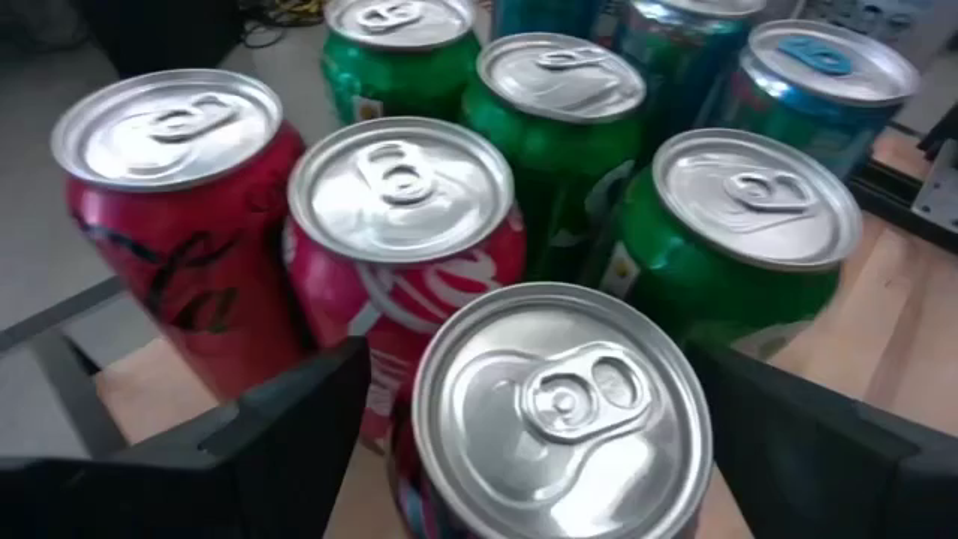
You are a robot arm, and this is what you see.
Input: Would a block dropped immediately to the image-left of the green can seen at (x=554, y=92) crowd the space between the green can seen at (x=554, y=92) and the blue can seen at (x=819, y=87)?
A. no
B. yes
Output: A
Input: To centre the blue can seen at (x=819, y=87) in the frame, would a right or left pan of the camera help?
A. right
B. left
Output: A
